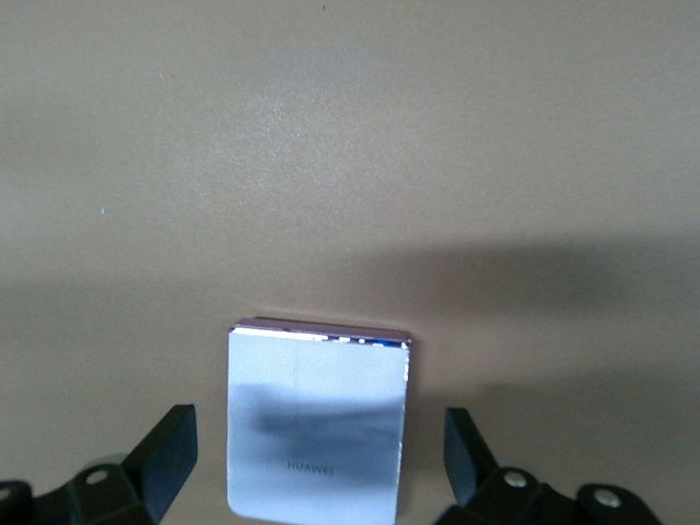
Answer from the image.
Question: depth of the spot at pixel (640,291)
Answer: 16cm

Question: Camera distance of the spot at pixel (545,283)?
Answer: 16cm

Question: From where this photo was taken, how far away is the spot at pixel (299,365)?
Answer: 17cm

Question: Which is closer to the camera if you compare the spot at pixel (581,445) and the spot at pixel (70,249)?
Answer: the spot at pixel (581,445)

Question: The spot at pixel (581,445) to the spot at pixel (299,365), how far?
Answer: 12cm

Question: How far are the spot at pixel (545,283) and the spot at pixel (151,403) from each other?
Answer: 18cm

Question: Camera distance of the spot at pixel (319,240)?
Answer: 18cm

